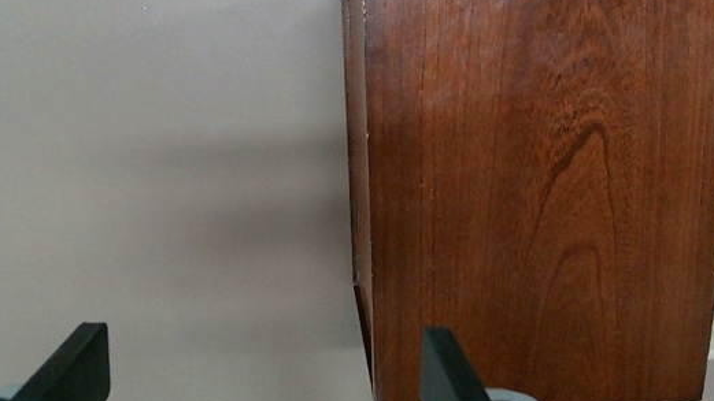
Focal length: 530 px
From the wrist cam's point of view, where is the box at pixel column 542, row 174 relative to the gripper's aim, horizontally and vertically? Use cm. Format: JSON Positive means right and up.
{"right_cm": 17.8, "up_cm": 2.1}
What forward distance along the gripper's axis separates the fingertips from the box? Use cm. Format: JSON
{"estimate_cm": 20.5}
